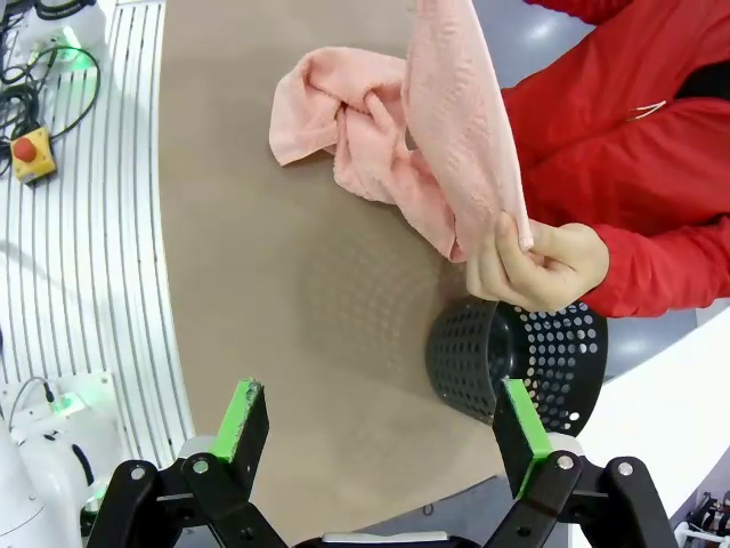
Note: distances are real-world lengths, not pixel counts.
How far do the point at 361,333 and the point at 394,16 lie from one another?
2.086ft

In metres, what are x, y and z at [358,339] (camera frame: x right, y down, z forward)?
(-0.011, 0.086, 0.614)

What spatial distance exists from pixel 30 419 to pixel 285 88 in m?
0.678

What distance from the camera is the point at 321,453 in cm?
57.1

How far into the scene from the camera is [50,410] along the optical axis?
49.6 centimetres

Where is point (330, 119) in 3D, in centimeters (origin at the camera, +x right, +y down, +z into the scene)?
(-5.5, -25.3, 60.3)

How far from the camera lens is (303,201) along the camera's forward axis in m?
0.610

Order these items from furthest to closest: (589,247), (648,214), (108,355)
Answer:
(108,355), (648,214), (589,247)

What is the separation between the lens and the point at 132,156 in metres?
0.651

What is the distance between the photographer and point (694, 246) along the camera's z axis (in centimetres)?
40.9

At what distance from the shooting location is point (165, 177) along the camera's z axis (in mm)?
538

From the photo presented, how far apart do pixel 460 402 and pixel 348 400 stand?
6.48 inches

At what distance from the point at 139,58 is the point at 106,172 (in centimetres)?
26.2

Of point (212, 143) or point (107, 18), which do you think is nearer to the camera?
point (212, 143)

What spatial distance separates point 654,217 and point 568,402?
313mm

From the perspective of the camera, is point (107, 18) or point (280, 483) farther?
point (107, 18)

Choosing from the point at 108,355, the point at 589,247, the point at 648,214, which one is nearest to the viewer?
the point at 589,247

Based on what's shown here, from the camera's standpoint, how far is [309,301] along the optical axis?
23.41 inches

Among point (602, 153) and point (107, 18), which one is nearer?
point (602, 153)

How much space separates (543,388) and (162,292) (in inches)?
26.22

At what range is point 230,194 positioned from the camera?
22.49 inches

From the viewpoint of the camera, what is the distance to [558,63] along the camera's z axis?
0.607 m

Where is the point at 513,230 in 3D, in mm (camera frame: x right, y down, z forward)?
(110, -39, 292)
